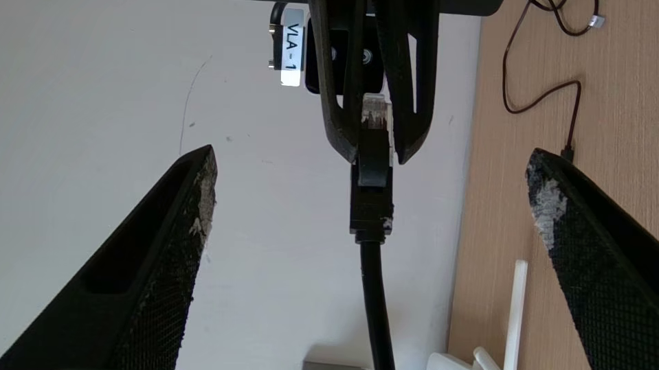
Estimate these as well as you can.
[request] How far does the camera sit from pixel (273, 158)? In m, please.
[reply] Its depth is about 0.569 meters.
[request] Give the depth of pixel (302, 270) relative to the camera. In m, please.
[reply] Roughly 0.553 meters.
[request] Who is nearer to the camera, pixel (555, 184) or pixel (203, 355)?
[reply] Pixel (555, 184) is closer.
